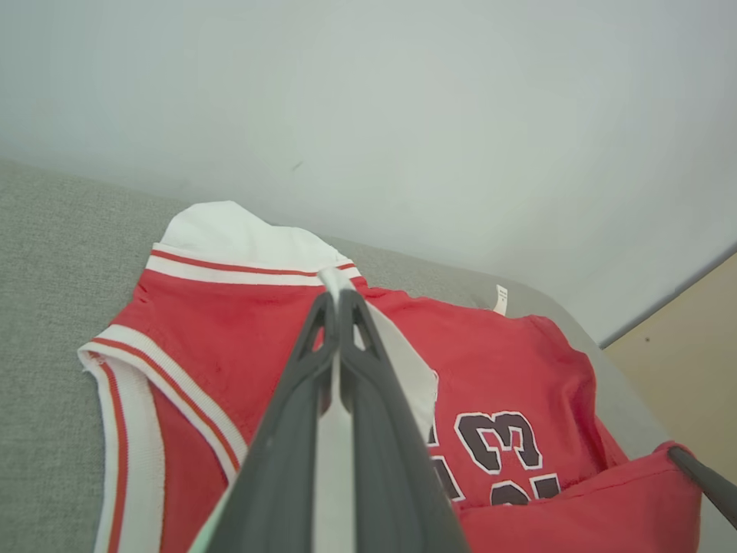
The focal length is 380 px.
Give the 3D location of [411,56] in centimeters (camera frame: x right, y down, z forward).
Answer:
(4.9, -25.4, 44.5)

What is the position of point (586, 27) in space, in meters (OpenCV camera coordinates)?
(0.274, -0.313, 0.495)

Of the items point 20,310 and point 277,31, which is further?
point 277,31

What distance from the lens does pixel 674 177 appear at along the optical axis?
76.2 centimetres

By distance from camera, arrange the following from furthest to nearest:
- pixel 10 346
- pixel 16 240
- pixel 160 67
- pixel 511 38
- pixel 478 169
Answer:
pixel 478 169
pixel 511 38
pixel 160 67
pixel 16 240
pixel 10 346

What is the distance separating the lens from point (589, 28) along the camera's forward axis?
1.632ft

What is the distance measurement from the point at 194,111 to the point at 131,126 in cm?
6.9

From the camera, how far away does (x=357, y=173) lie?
52.2 cm

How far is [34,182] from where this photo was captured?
0.750 feet

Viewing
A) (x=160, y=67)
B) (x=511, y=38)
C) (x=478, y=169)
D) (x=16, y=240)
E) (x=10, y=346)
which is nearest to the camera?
(x=10, y=346)

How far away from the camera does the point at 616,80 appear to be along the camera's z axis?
56.4 centimetres

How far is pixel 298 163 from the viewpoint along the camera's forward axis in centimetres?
48.2

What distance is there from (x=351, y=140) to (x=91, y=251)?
1.162ft

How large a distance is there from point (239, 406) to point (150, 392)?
0.043m

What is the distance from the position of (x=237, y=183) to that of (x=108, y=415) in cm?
37.2

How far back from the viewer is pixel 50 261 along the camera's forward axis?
18.6 centimetres

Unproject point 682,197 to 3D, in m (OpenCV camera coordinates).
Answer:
(0.640, -0.162, 0.809)

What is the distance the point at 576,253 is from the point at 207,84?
0.778m

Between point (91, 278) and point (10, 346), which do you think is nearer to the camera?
point (10, 346)

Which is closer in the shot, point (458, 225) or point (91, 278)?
point (91, 278)

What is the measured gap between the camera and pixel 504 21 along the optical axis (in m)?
0.457

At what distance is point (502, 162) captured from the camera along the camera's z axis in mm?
601

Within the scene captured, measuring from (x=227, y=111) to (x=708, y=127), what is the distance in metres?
0.788
